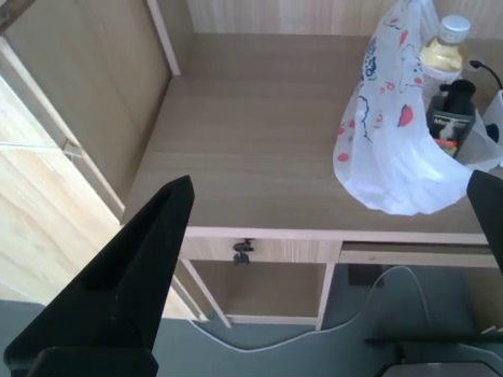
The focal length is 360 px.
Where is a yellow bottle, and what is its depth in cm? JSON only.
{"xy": [445, 52], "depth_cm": 48.1}
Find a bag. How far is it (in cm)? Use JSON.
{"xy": [395, 171], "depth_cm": 44.8}
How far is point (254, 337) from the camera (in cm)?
108.4
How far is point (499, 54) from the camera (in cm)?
72.1
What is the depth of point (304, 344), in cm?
107.2
